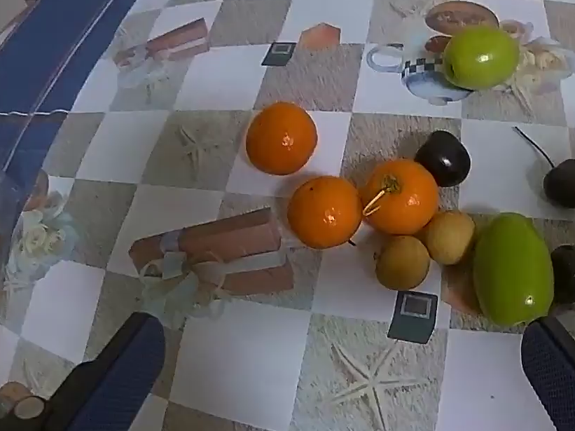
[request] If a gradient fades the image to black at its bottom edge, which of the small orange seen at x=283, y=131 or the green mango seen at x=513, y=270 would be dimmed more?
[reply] the green mango
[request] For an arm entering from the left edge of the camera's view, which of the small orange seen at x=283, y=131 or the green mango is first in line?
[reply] the small orange
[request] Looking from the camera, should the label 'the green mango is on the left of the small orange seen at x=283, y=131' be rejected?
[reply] yes
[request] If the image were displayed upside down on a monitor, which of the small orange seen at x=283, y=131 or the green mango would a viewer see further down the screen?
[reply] the small orange
